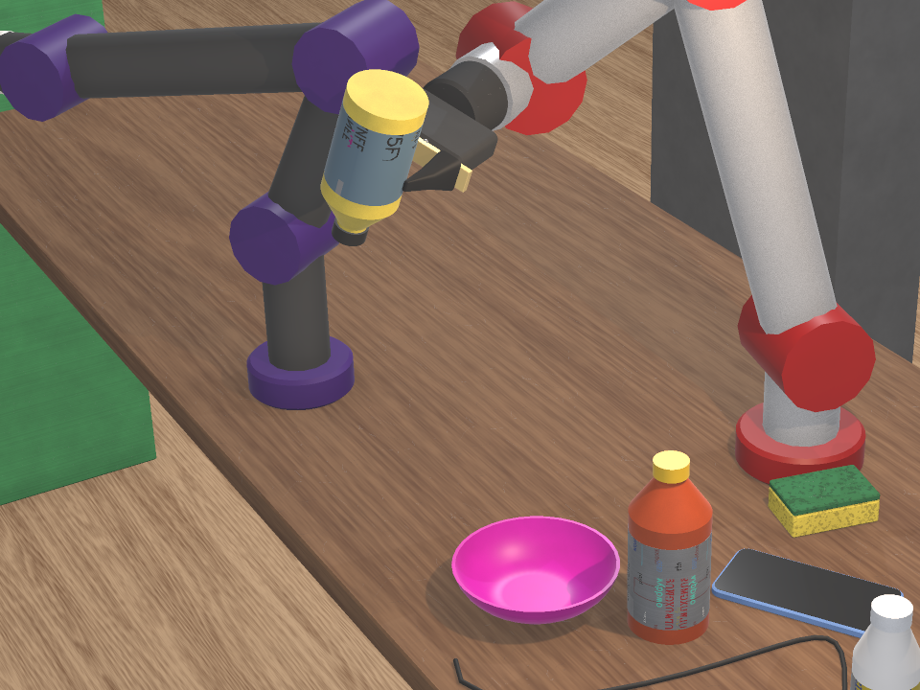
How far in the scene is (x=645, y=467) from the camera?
194.1 centimetres

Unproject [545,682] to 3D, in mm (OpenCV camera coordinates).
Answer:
(70, 275, 1655)

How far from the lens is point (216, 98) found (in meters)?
2.829

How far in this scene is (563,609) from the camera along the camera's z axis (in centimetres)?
168.2

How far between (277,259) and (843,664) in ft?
2.238

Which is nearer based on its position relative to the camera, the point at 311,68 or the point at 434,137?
the point at 434,137

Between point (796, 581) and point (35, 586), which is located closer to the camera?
point (796, 581)

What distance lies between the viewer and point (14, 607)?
10.149 feet

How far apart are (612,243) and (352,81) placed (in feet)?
2.623

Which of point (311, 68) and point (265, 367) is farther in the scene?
point (265, 367)

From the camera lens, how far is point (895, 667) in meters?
1.483

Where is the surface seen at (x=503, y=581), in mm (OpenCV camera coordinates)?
(38, 207, 1776)

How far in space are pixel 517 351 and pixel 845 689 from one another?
64.0cm

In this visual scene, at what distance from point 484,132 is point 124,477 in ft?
5.990

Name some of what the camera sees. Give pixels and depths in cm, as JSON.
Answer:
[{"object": "bowl", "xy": [536, 568], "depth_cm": 179.1}, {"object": "phone", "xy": [799, 591], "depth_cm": 174.1}]

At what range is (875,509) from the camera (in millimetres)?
1838

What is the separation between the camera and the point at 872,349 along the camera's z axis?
6.063 feet

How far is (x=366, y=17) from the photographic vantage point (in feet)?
6.102
